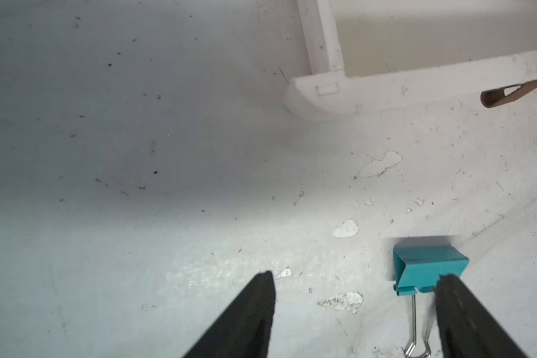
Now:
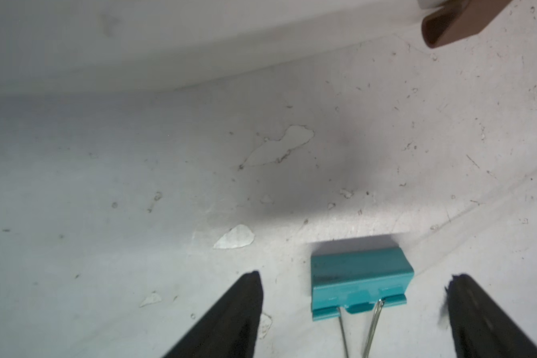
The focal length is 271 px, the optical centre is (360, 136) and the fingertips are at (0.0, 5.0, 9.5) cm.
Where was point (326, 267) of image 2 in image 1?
[407, 254]
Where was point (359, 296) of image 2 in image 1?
[428, 280]
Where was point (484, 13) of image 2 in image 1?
[522, 92]
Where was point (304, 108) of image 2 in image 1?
[397, 140]
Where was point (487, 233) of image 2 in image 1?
[509, 241]
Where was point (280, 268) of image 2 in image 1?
[372, 256]
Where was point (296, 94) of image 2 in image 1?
[393, 130]
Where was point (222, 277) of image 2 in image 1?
[333, 259]
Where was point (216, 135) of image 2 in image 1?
[343, 154]
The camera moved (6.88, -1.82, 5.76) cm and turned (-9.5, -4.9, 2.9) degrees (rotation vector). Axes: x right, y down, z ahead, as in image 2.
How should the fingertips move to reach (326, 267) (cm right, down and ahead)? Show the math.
Match in image 1: (407, 254)
Lens distortion: small
Corrected for the turn = (407, 254) rotated by (9.5, 4.9, -2.9) degrees = (433, 202)
Disparity in x = 433 - 326 = 107 px
Pixels from centre = 433 - 360 = 73 px
Depth = (focal length * move right - pixels from centre * move ahead) / disparity = (271 * 6.88 - 73 * 5.76) / 107 = (1864.48 - 420.48) / 107 = 1444 / 107 = 13.5 cm
Right of the camera ~ -1.7 cm
Down from the camera ~ 6.2 cm
From the fingertips = (right, down, depth) - fingertips = (-1.7, 6.2, 13.5) - (0.0, 5.0, 9.5) = (-1.7, 1.2, 4.0) cm
Between the fingers? no
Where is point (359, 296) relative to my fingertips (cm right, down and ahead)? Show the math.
Match in image 1: (428, 280)
Lens distortion: small
Corrected for the turn = (428, 280) rotated by (9.5, 4.9, -2.9) degrees = (453, 225)
Disparity in x = 453 - 359 = 94 px
Pixels from centre = 453 - 360 = 93 px
Depth = (focal length * move right - pixels from centre * move ahead) / disparity = (271 * 6.88 - 93 * 5.76) / 94 = (1864.48 - 535.68) / 94 = 1328.8 / 94 = 14.1 cm
Right of the camera ~ 0.0 cm
Down from the camera ~ 7.9 cm
From the fingertips = (right, down, depth) - fingertips = (0.0, 7.9, 14.1) - (0.0, 5.0, 9.5) = (0.0, 2.9, 4.6) cm
Between the fingers? no
